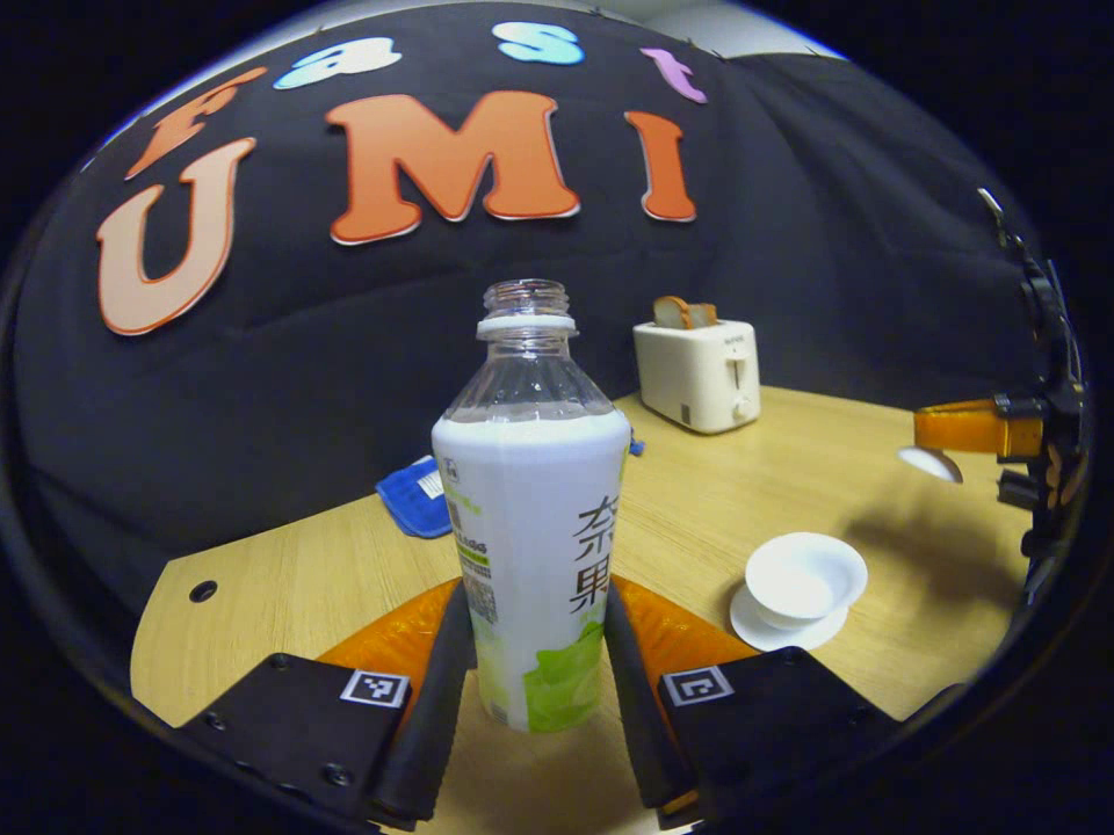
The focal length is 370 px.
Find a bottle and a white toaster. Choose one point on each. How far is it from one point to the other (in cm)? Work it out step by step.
Bottle: at (528, 430), depth ≈ 8.9 cm
White toaster: at (699, 361), depth ≈ 45.0 cm
Gap across the image ≈ 24.4 cm
Depth gap = 45.0 - 8.9 = 36.1 cm
Total distance = sqrt(gap across the image^2 + depth gap^2) = sqrt(24.4^2 + 36.1^2) = 43.6 cm
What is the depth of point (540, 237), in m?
0.45
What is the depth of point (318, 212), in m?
0.31
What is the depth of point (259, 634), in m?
0.22
